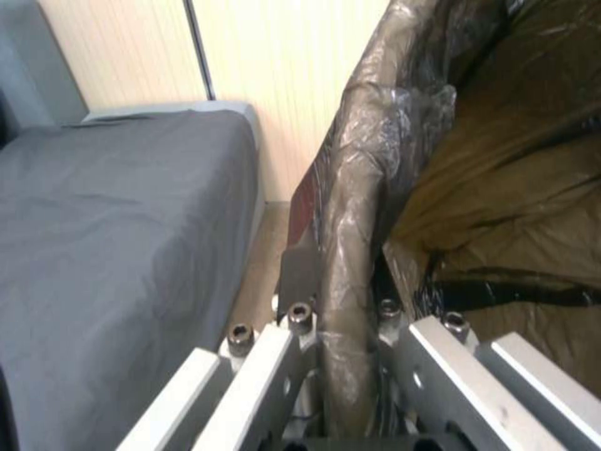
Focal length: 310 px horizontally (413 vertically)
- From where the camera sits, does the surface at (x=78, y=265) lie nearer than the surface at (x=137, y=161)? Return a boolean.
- true
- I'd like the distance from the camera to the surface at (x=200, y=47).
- 31.7 inches
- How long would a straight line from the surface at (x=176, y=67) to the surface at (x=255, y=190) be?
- 13.3 inches
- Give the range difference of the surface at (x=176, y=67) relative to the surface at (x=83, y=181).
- 7.7 inches
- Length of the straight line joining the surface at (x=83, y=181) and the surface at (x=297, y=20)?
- 21.7 inches
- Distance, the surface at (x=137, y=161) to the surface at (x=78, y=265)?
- 10.0 inches
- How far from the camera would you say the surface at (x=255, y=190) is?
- 33.0 inches
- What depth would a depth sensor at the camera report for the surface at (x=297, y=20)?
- 28.8 inches
